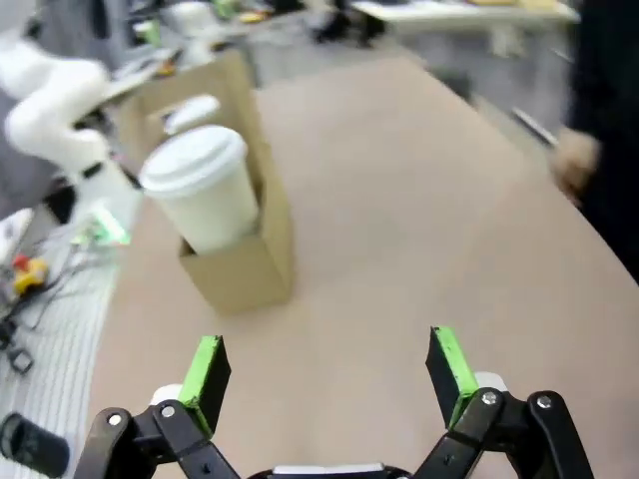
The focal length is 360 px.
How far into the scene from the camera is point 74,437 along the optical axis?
43.7 centimetres

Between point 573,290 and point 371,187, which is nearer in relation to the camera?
point 573,290

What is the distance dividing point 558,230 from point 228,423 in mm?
399

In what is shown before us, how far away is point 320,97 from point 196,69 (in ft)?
1.59

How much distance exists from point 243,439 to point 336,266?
200 mm

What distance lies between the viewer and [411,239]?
1.286 feet

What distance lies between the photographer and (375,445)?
25.2 centimetres

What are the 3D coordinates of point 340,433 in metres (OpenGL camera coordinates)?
(0.017, -0.148, -0.265)

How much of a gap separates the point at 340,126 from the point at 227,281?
0.39 metres

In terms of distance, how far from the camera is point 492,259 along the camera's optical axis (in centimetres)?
34.8

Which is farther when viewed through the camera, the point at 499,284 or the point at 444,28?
the point at 444,28

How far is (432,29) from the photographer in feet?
4.35

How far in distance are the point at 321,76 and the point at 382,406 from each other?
31.22 inches

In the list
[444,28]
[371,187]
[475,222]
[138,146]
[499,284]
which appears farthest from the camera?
[444,28]

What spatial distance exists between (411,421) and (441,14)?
5.230 feet

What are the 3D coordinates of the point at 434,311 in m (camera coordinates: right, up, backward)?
(0.107, -0.059, -0.324)

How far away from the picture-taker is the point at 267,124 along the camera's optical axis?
2.266 feet

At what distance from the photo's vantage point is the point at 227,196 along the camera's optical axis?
28.4cm

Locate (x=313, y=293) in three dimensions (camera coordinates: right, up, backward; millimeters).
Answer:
(-7, -46, -370)

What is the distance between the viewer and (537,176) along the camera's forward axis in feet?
1.38

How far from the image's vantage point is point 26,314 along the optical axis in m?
0.67

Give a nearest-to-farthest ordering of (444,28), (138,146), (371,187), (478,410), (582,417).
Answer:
(478,410), (582,417), (138,146), (371,187), (444,28)

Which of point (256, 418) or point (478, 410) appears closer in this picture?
point (478, 410)
